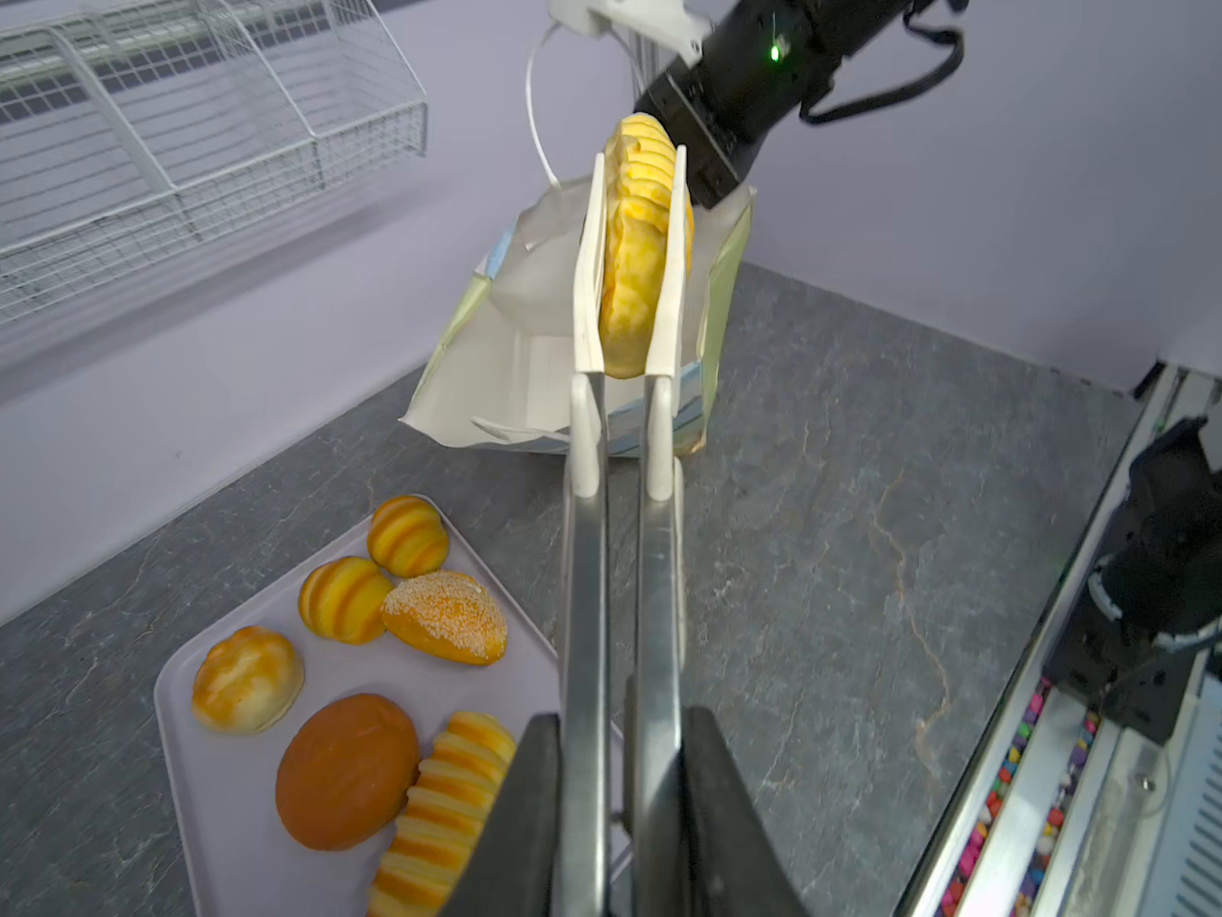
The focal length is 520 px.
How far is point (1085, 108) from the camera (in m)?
0.499
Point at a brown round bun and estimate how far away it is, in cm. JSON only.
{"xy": [347, 772], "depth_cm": 34.9}
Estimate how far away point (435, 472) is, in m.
0.585
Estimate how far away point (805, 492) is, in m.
0.509
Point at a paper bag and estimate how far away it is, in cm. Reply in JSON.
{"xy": [509, 341], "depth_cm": 38.0}
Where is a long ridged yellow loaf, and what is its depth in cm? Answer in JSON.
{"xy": [454, 794], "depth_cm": 33.6}
